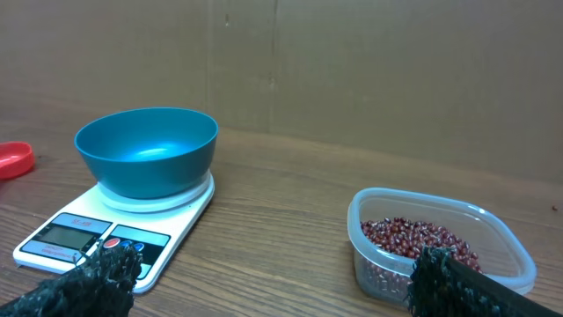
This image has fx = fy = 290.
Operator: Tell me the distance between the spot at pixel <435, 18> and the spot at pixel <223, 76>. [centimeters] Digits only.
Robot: 41.1
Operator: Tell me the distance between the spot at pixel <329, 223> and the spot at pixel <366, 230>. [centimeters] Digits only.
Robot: 7.8
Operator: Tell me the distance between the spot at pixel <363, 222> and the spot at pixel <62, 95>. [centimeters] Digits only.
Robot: 81.1
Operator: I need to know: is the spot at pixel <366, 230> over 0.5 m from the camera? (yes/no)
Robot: No.
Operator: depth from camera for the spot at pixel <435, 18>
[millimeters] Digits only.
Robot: 481
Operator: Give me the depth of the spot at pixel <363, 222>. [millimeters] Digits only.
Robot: 328
